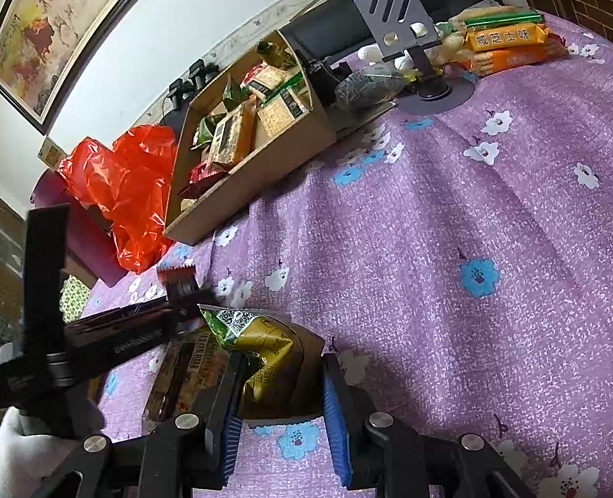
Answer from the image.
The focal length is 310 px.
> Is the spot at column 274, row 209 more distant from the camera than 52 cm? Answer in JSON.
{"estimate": false}
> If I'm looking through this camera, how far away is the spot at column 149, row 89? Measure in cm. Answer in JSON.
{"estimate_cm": 149.4}
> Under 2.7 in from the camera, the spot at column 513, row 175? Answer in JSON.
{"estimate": false}
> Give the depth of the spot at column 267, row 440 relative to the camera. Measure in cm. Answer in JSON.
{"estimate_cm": 13.7}
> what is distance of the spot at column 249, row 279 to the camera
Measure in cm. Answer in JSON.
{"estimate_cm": 22.6}
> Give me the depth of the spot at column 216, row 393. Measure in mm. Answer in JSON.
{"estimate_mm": 85}
